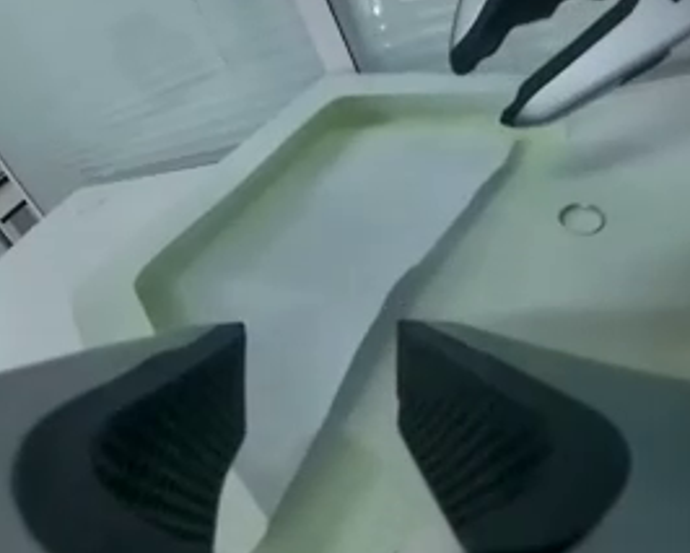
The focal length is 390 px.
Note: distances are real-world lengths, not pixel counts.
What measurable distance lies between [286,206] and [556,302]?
237mm

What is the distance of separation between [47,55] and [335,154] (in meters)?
0.586

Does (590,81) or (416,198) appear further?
(416,198)

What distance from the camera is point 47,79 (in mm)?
556

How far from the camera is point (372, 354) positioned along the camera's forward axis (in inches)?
10.00

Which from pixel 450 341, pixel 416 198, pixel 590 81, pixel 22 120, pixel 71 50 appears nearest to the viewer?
pixel 450 341

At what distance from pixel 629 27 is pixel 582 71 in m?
0.028

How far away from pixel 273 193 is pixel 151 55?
310mm

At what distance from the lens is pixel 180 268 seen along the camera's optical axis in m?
0.325

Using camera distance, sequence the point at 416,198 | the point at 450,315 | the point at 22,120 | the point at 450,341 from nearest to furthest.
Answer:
the point at 450,341, the point at 450,315, the point at 416,198, the point at 22,120

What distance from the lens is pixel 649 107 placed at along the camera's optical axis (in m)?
0.292

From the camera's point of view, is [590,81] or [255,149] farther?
[255,149]

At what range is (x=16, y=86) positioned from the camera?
0.609m

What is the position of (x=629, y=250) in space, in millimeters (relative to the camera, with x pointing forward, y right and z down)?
(229, 181, -5)

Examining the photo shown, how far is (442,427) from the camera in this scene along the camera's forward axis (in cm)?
9.8

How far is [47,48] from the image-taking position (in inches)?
19.44

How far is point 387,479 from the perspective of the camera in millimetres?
205

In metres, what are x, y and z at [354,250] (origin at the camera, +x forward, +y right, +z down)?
(0.313, 0.007, -0.020)

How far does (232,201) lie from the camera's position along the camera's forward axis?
1.105 feet

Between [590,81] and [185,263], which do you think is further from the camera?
[185,263]

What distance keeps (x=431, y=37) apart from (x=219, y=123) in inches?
12.70

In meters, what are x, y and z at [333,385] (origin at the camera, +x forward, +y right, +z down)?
(0.250, -0.007, 0.067)

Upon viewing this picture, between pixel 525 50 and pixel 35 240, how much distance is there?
2.947 ft
